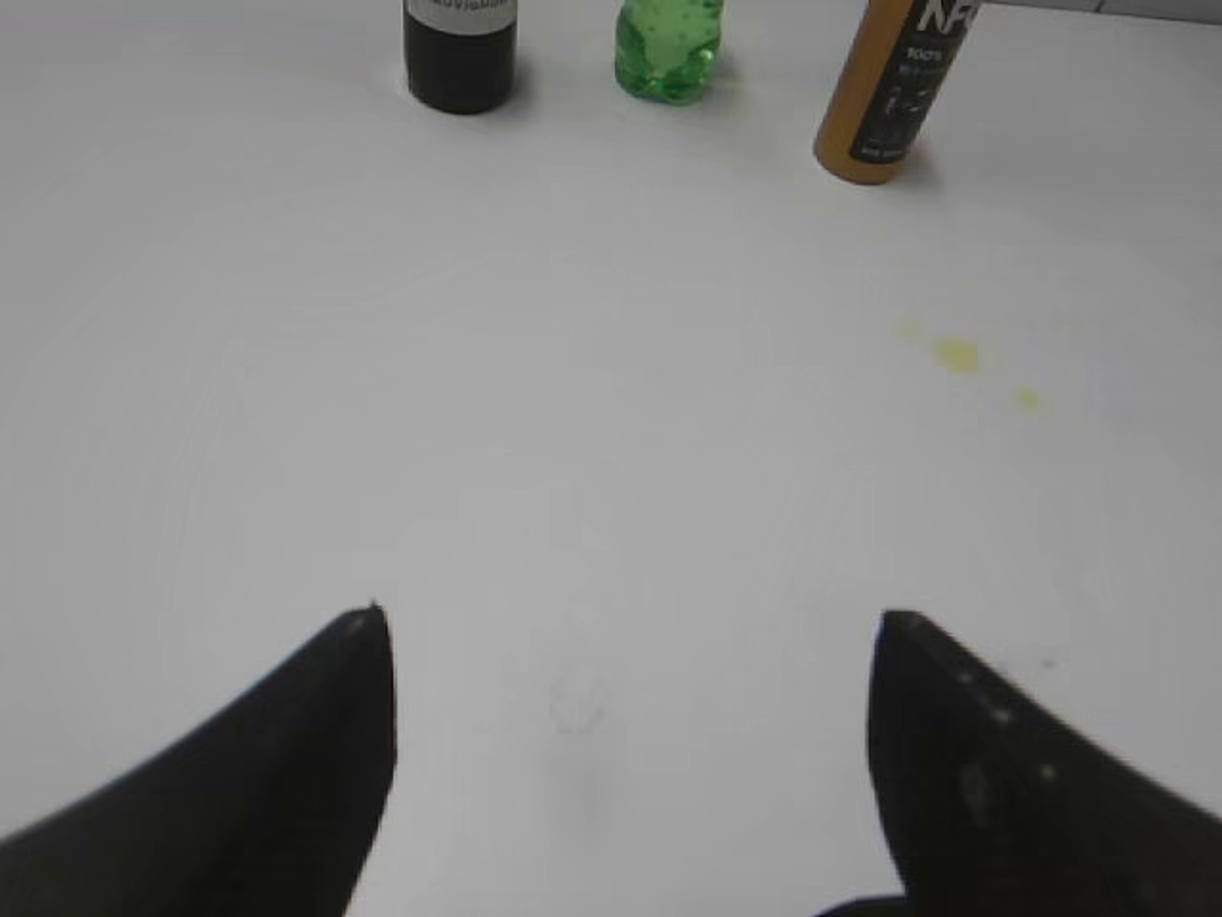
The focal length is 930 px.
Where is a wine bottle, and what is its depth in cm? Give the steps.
Position in the image: (461, 42)
Edges: (405, 57), (512, 57)
Apparent size = 512 - 405 = 107 px
Physical size: about 5.5 cm
Depth = focal length * physical size / apparent size = 930 * 5.5 / 107 = 47.8 cm
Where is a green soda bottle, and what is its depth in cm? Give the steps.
Position in the image: (669, 39)
Edges: (618, 47), (717, 52)
Apparent size = sqrt((717 - 618)^2 + (52 - 47)^2) = 99 px
Physical size: about 5.4 cm
Depth = focal length * physical size / apparent size = 930 * 5.4 / 99 = 50.7 cm
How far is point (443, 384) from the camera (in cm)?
39.6
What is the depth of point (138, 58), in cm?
50.8
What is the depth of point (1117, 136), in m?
0.546
